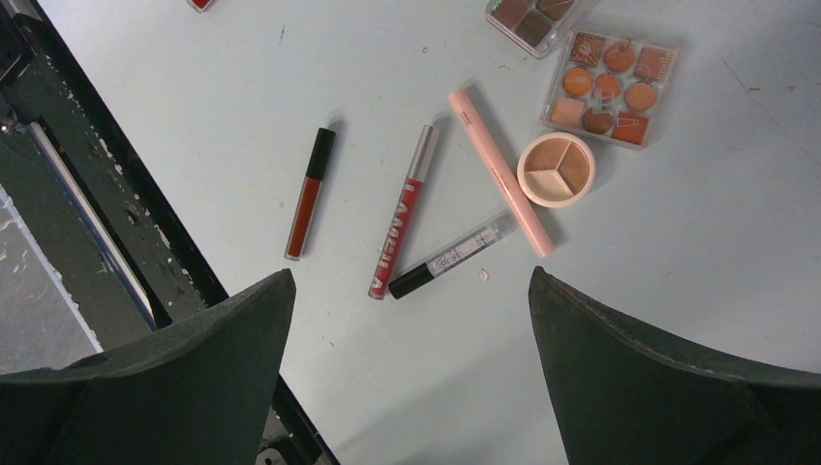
Would the round compact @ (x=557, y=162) be cut away before the middle if you cropped the photo bit by bit from its left side? Answer: no
Would the horizontal pixel coordinate of the centre be smaller than that of the round compact? Answer: yes
